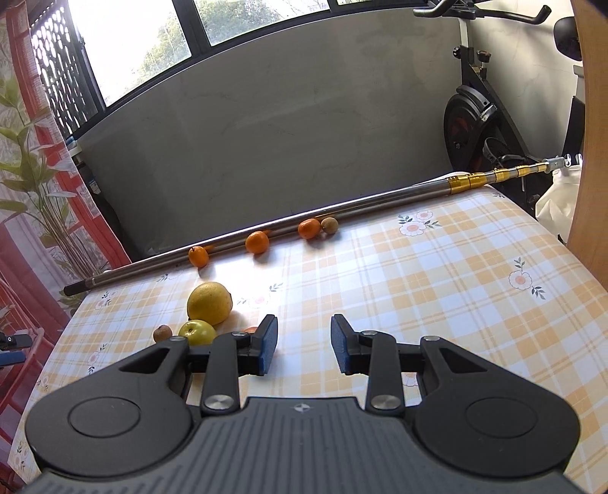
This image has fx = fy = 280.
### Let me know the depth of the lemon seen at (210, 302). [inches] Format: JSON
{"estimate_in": 12.7}

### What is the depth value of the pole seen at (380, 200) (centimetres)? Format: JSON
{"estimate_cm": 43.7}

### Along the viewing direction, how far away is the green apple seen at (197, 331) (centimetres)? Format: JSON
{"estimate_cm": 29.3}

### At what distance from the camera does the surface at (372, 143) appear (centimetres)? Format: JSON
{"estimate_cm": 129.5}

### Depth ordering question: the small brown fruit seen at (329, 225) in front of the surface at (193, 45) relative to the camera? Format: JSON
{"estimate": true}

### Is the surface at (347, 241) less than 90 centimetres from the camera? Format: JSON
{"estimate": true}

